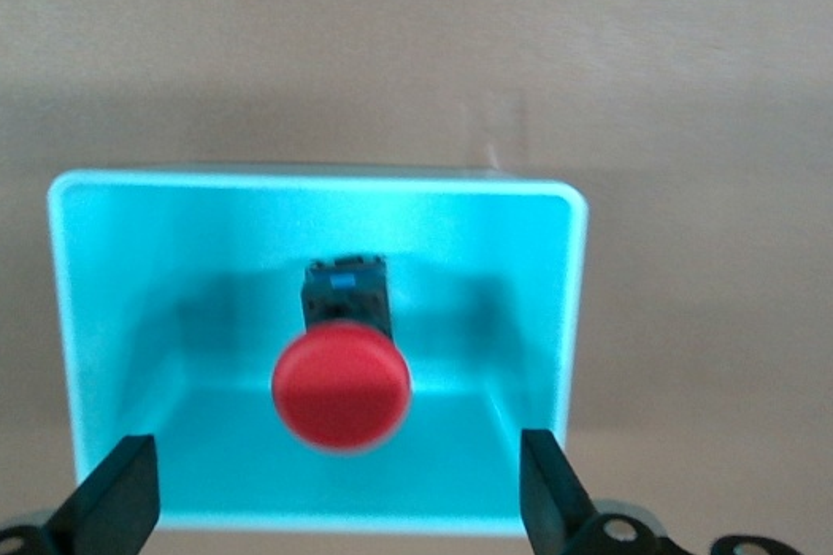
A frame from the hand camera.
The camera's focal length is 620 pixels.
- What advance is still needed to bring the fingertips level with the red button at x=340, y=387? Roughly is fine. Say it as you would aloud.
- one centimetre
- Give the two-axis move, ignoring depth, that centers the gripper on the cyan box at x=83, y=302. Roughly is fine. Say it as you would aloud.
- left seven centimetres, up four centimetres
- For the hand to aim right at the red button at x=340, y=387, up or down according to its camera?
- up
